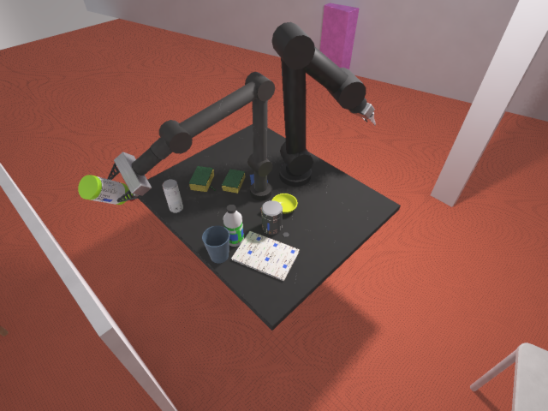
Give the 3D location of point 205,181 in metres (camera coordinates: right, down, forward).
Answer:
(-0.281, -0.100, 1.426)

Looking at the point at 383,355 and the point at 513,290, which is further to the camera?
the point at 513,290

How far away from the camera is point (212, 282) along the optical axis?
1.972 m

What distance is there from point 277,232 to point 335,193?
0.321 metres

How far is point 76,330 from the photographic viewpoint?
1.777 m

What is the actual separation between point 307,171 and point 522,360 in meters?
1.036

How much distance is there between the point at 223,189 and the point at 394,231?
1.279 meters

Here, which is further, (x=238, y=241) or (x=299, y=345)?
(x=299, y=345)

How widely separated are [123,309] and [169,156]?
1.302 m

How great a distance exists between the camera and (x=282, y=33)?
106.8cm

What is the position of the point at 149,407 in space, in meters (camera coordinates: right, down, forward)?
(-0.548, 0.886, 1.537)

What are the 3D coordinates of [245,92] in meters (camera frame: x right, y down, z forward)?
(-0.086, -0.340, 1.048)

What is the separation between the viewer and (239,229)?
1.195m

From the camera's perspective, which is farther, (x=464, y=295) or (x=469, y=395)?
(x=464, y=295)

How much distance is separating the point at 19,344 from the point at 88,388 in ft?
1.508

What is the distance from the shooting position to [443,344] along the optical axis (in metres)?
1.731

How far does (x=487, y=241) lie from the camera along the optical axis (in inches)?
85.68

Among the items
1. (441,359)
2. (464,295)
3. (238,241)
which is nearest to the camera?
(238,241)

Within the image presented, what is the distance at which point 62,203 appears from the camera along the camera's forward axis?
239.6 centimetres

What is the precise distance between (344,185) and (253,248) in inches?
19.68

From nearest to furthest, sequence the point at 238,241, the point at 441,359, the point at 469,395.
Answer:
the point at 238,241
the point at 469,395
the point at 441,359

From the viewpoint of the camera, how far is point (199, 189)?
1.436 meters

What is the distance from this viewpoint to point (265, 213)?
47.78 inches
